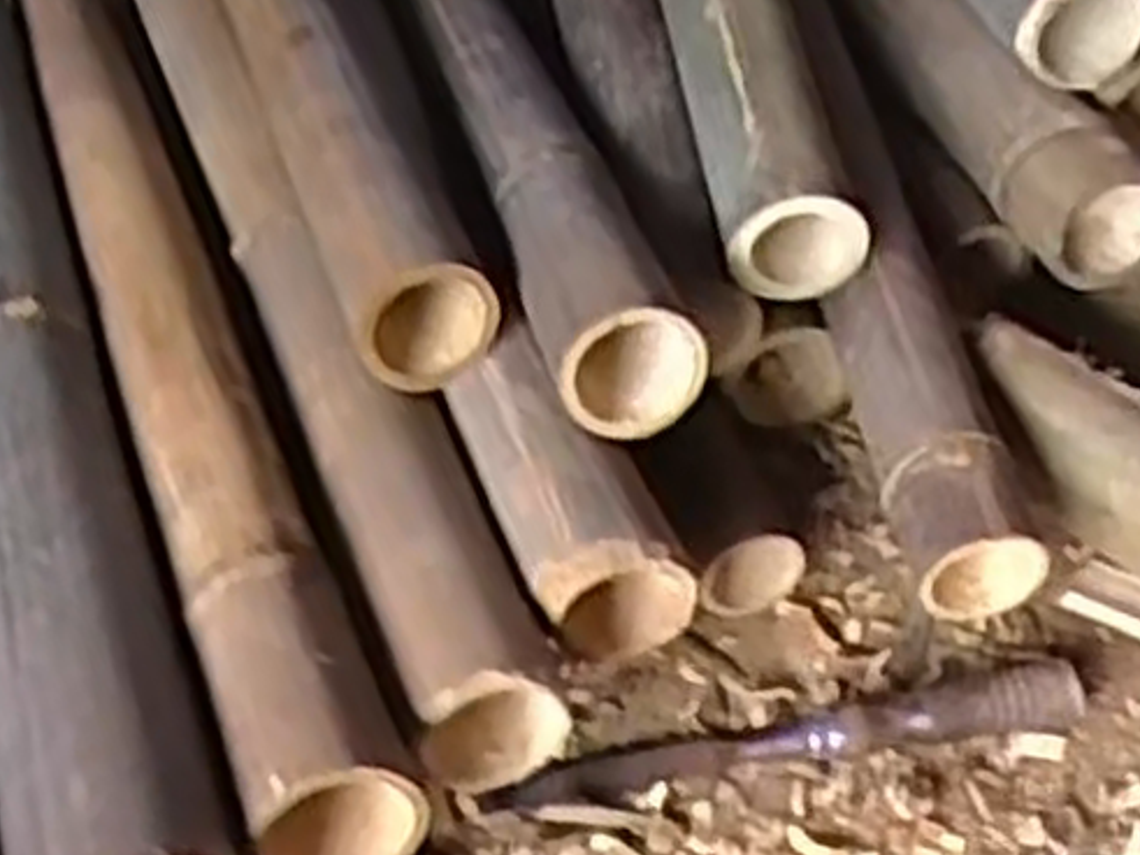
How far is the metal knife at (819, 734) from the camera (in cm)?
68.2
